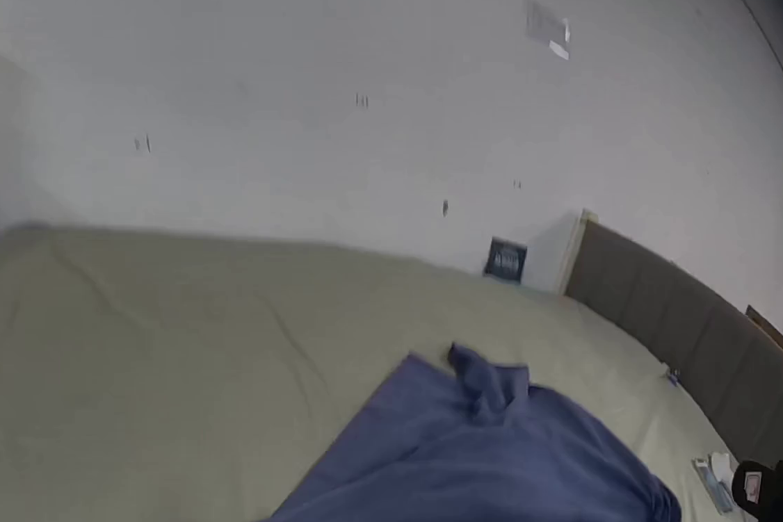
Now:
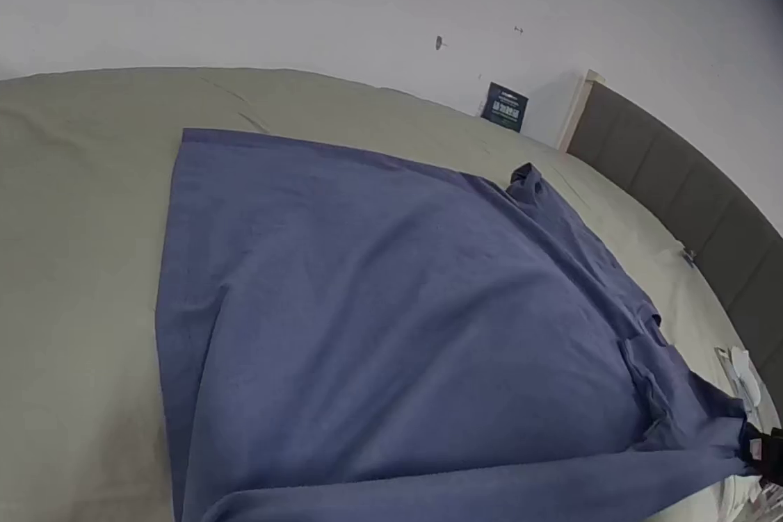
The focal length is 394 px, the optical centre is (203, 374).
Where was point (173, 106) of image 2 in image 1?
[217, 289]
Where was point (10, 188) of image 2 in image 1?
[92, 356]
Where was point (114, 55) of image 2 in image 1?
[168, 217]
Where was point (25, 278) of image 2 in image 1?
[110, 439]
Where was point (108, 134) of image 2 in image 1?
[166, 315]
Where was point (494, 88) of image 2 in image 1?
[495, 244]
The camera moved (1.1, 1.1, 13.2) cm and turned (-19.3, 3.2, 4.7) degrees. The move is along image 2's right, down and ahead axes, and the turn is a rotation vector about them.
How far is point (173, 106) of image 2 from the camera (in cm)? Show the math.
Same point in image 1: (217, 289)
Lens distortion: too large to triangulate
Estimated depth ≈ 50.3 cm
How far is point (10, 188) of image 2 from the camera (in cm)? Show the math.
Same point in image 1: (92, 356)
Lens distortion: too large to triangulate
Estimated depth ≈ 34.3 cm
